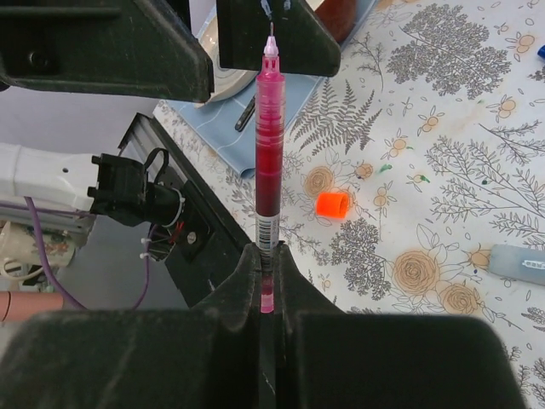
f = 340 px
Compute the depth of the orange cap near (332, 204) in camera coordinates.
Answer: 36 cm
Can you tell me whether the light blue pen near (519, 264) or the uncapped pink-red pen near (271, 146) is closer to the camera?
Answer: the uncapped pink-red pen
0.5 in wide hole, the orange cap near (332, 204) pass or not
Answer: no
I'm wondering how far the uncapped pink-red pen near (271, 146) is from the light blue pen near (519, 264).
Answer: 23 cm
